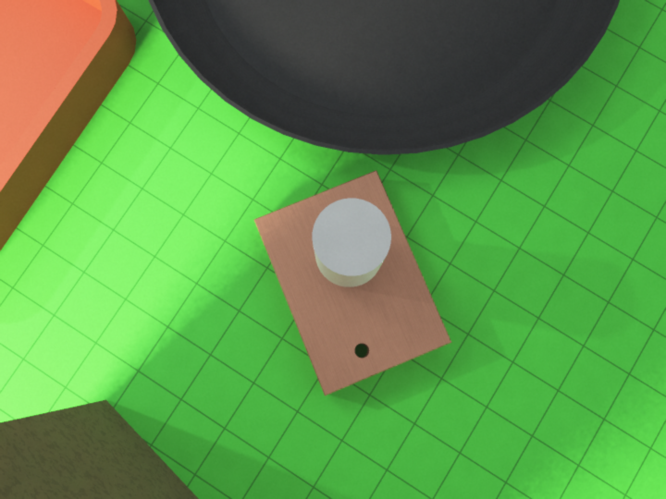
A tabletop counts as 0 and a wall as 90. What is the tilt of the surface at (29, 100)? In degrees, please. 0
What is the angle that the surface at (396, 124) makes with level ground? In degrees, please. 27
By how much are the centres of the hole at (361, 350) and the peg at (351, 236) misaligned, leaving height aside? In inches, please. 2
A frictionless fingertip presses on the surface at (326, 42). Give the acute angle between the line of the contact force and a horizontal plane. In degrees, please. 90
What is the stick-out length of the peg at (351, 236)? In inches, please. 2
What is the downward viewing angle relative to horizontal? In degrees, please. 81
